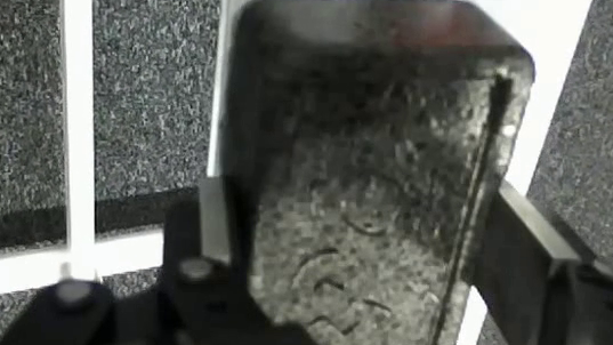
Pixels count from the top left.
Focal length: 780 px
depth of the spot at [41, 53]
[inches] Leave out the unit.
39
Estimate the real-world distance between the spot at [316, 169] and the spot at [296, 21]. [inches] Leave out the unit.
1
Can you tell how far the spot at [315, 114] is from the camera (inches)? Leave out the unit.
5
Depth estimate for the spot at [558, 147], please. [inches] Leave out the unit.
61
How far from the camera would you say the spot at [296, 21] is (inches)? Leave out the unit.
6
